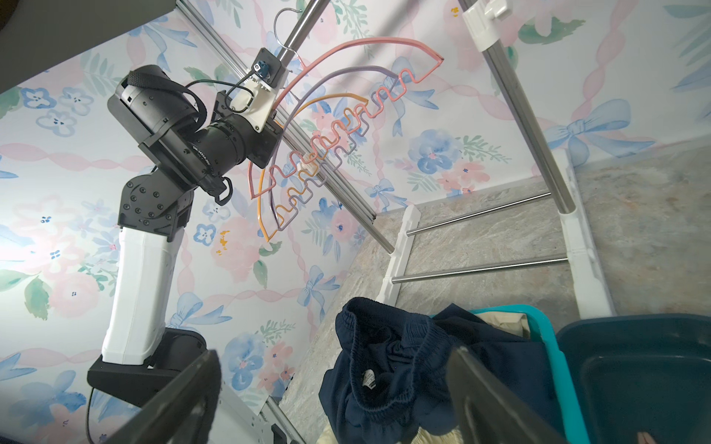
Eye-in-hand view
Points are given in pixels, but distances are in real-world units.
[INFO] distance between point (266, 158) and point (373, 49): 0.423 m.
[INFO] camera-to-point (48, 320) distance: 0.528 m.
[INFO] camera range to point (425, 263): 0.674 m.
